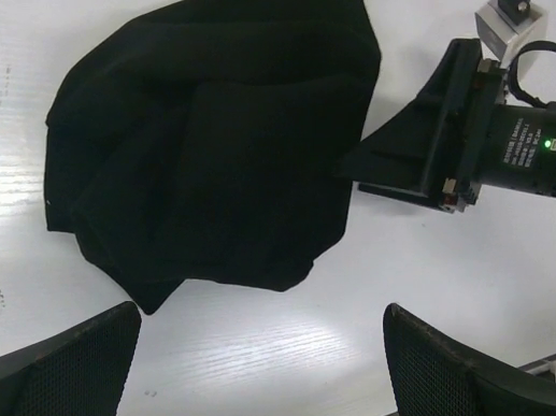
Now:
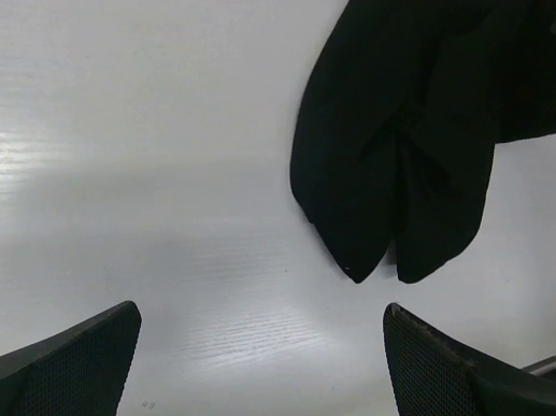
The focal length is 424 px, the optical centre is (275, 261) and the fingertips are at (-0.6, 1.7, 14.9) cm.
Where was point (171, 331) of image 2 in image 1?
[173, 324]
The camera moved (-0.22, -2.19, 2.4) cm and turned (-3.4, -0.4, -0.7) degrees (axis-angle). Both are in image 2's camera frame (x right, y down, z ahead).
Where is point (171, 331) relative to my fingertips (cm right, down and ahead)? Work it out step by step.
Same point in image 1: (173, 324)
Lens distortion: small
With the camera's turn undone = (173, 324) rotated by (3.4, 0.4, 0.7) degrees = (176, 297)
Disparity in y = 297 - 331 = -34 px
Pixels from centre = 297 - 261 = 36 px
Depth = (focal length * move down - pixels from centre * move ahead) / disparity = (424 * (-2.19) - 36 * 2.4) / (-34) = (-928.56 - 86.4) / (-34) = -1014.96 / (-34) = 29.9 cm
Right of the camera = (x - centre x) * depth / focal length = (171 - 275) * 29.9 / 424 = -7.3 cm
Down from the camera = (y - centre y) * depth / focal length = (331 - 261) * 29.9 / 424 = 4.9 cm
Offset = (right, down, depth) - fingertips = (-7.3, 4.9, 29.9) - (-0.6, 1.7, 14.9) = (-6.7, 3.2, 15.0) cm
Is that point where the fingertips would close? no
